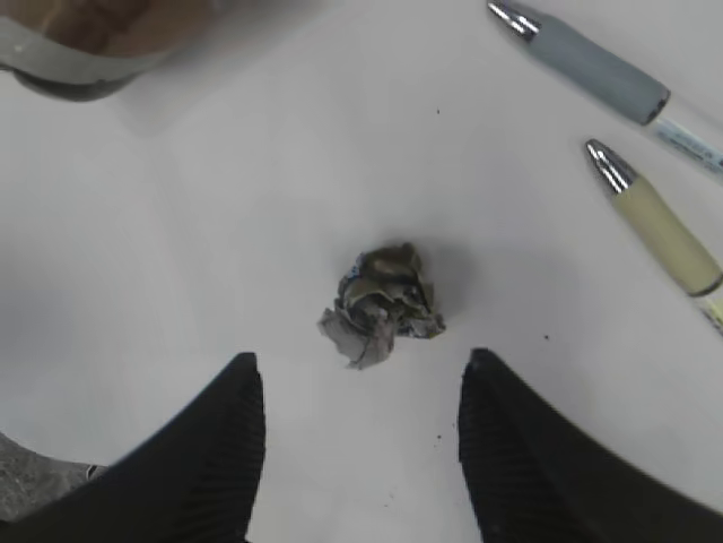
I want to know how far the paper ball near (383, 306) is from the camera. Use a full sentence.

The depth at the paper ball near (383, 306) is 6.4 in.

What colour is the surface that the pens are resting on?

The surface is a pale greyish white.

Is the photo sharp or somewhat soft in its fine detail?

The photo is somewhat soft, with fine detail a little blurred.

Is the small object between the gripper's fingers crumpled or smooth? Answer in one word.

Crumpled

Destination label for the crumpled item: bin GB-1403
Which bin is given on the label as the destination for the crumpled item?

The crumpled item should go to bin GB-1403.

What's the distance to the spot at (199, 413) from the camera position? Use a full sentence.

Looking through the camera, the spot at (199, 413) is about 3.5 in away.

